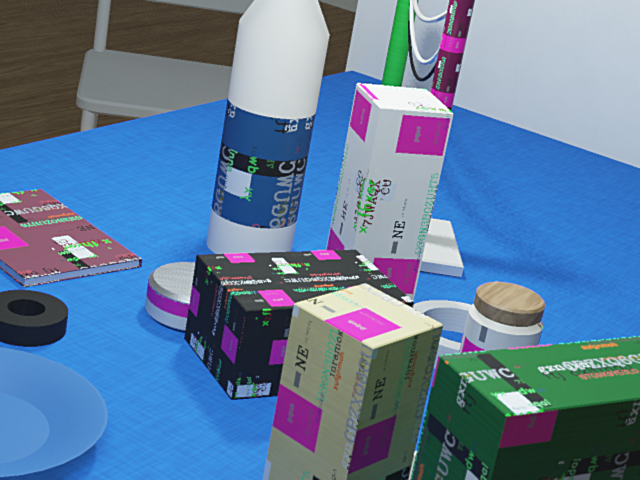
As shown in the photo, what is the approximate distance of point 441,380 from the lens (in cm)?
74.0

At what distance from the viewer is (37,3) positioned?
542.7 centimetres

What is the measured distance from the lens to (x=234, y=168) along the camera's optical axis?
4.409ft

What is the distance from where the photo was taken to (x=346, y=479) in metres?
0.850

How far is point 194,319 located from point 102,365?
0.092m

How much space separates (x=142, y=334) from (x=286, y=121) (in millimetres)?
264

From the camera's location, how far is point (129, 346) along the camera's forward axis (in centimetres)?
116.7

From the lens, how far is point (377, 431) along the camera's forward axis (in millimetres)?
855

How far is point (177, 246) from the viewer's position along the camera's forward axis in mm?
1384

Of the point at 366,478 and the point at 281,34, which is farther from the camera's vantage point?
the point at 281,34

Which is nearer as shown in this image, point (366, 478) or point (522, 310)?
point (366, 478)

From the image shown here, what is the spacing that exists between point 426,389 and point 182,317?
1.218 feet

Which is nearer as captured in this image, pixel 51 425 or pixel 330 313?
pixel 330 313

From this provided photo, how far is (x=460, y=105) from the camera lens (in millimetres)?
2054

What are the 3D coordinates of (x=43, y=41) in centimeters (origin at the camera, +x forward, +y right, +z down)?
(493.3, -99.3, -71.3)

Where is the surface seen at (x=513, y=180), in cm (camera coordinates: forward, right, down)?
(176.9, 24.9, -7.7)

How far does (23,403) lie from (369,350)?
345mm
